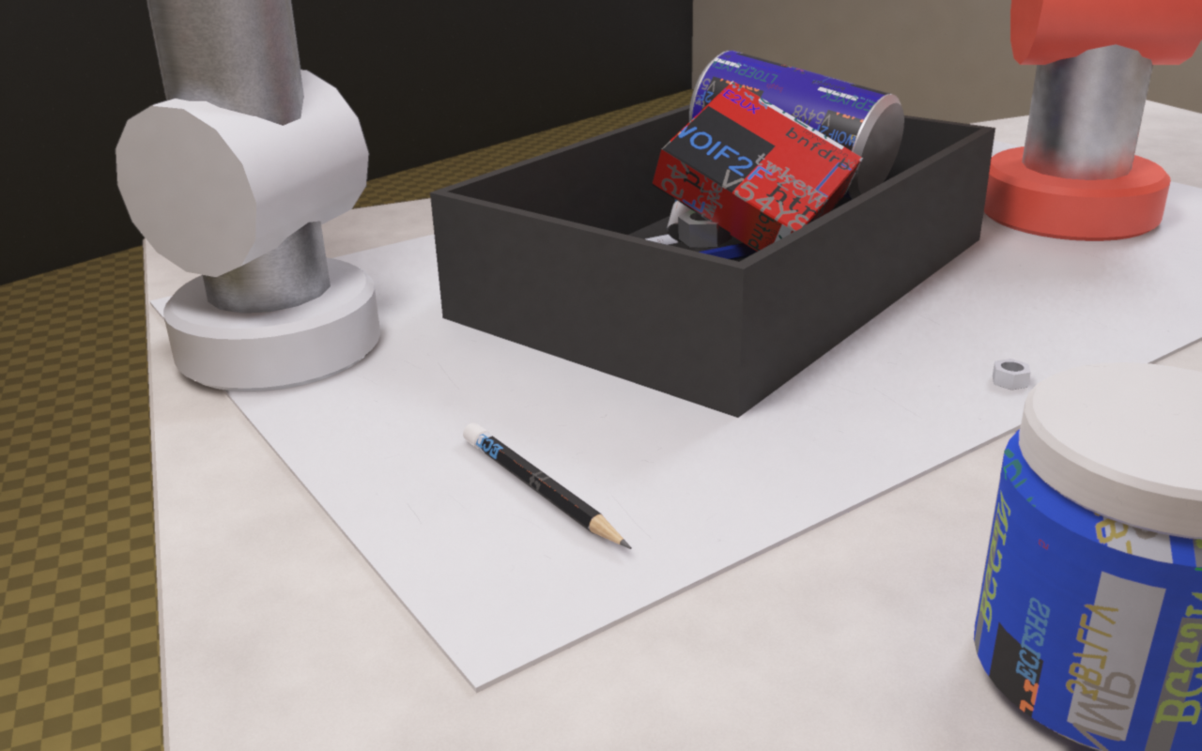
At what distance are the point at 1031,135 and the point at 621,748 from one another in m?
0.562

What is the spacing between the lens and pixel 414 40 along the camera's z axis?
3.495 m

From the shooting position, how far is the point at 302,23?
317.8cm

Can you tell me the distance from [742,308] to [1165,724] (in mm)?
237

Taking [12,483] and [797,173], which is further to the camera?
[12,483]

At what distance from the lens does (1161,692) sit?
11.69 inches

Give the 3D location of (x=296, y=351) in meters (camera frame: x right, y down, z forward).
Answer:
(-0.152, -0.012, 0.530)

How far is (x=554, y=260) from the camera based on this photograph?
1.769ft

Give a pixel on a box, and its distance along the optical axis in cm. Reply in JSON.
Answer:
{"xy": [754, 168], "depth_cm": 56.5}

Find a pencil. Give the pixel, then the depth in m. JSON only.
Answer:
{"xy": [543, 483], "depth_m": 0.440}

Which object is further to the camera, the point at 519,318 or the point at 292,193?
the point at 519,318

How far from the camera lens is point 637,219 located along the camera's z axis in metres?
0.729

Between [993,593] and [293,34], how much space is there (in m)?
0.399

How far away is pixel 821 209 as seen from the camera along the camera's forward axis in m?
0.562

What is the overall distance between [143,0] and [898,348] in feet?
9.221

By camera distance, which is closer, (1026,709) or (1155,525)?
(1155,525)

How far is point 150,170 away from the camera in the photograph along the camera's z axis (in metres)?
0.503

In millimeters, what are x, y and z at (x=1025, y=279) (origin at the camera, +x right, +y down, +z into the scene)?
(257, -58, 645)

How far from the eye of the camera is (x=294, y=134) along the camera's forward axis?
1.681 feet
